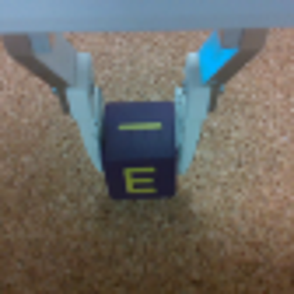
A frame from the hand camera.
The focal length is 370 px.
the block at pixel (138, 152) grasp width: 3.3 centimetres
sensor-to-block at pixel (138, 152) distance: 17.3 centimetres
